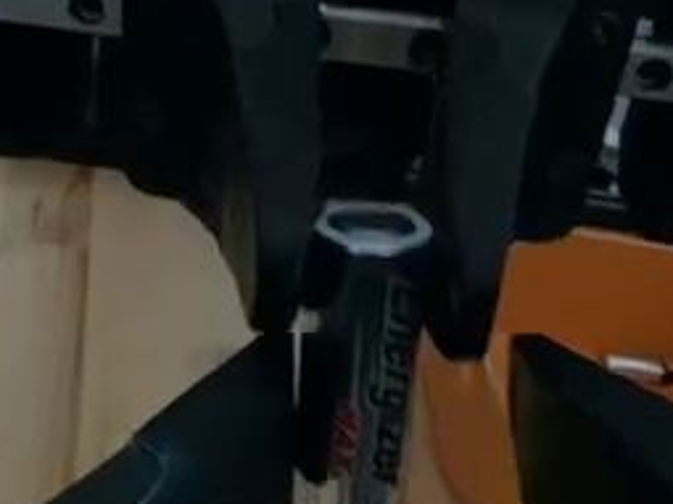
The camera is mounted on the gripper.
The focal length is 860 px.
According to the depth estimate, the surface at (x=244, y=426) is 78 mm from the camera.
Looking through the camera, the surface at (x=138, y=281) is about 440 mm away.
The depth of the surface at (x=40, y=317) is 403 mm.
